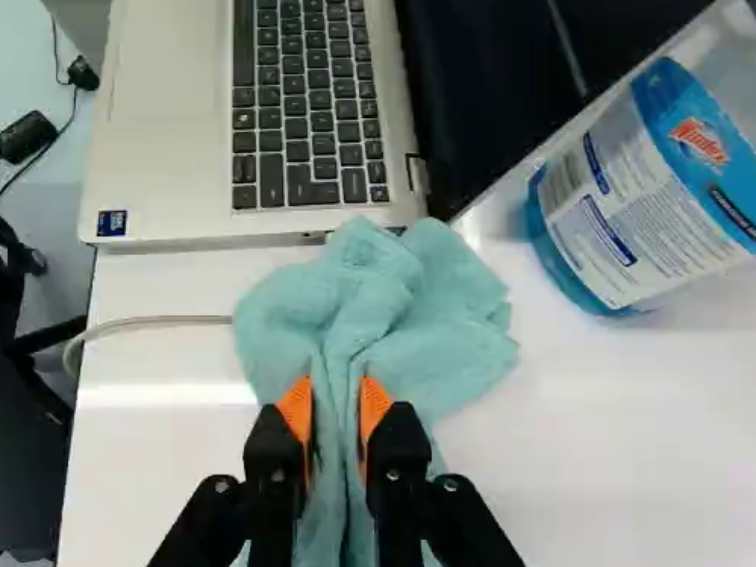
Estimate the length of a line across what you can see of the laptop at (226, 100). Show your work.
Physical span ≈ 22.1 cm
Edges: (96, 100), (408, 100)
Span in the image = 408 − 96 = 312 px
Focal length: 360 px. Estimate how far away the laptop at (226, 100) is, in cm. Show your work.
Depth = focal length × physical span / span in the image = 360 × 22.1 / 312 = 25.5 cm
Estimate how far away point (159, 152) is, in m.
0.24
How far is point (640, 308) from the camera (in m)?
0.20
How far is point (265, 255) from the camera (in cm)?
23.8
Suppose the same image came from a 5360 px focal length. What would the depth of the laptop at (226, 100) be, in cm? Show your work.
Depth = focal length × physical span / span in the image = 5360 × 22.1 / 312 = 379.7 cm
